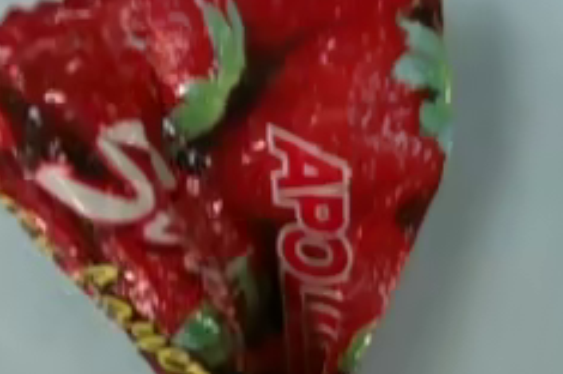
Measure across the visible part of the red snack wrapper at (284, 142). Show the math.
Actual span ≈ 4.7 cm
Endpoints: (98, 304), (442, 6)
Span in the image = √((442 − 98)² + (304 − 6)²) = 455 px
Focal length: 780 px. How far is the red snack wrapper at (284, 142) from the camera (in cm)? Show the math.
Distance from the camera = focal length × actual span ÷ span in the image = 780 × 4.7 ÷ 455 = 8.1 cm
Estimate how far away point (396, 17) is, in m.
0.08
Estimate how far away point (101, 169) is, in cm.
7.8
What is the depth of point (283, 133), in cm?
7.7
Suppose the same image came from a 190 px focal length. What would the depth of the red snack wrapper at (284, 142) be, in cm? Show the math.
Distance from the camera = focal length × actual span ÷ span in the image = 190 × 4.7 ÷ 455 = 2.0 cm
